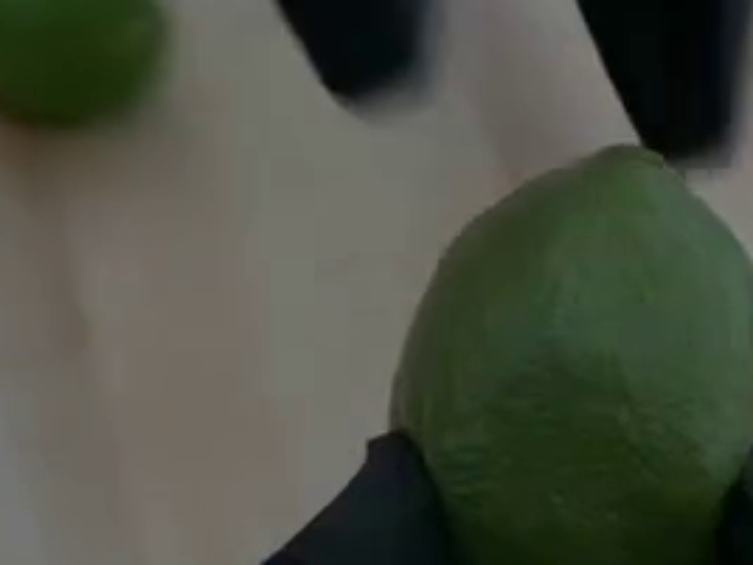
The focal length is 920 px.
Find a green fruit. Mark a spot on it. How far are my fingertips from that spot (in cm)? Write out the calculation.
Where the fingertips would meet: at (585, 476), depth ≈ 10.9 cm
Green fruit: at (583, 406), depth ≈ 8.7 cm
Forward = object depth − fingertip depth = 8.7 − 10.9 = -2.2 cm
Right of the fingertips ≈ -0.2 cm
Down from the fingertips ≈ -1.0 cm
Straight-line distance = √(forward² + right² + down²) = √((-2.2)² + (-0.2)² + (-1.0)²) = 2.4 cm
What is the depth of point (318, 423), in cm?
19.4
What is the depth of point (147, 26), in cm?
19.3
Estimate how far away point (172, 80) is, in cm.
22.4
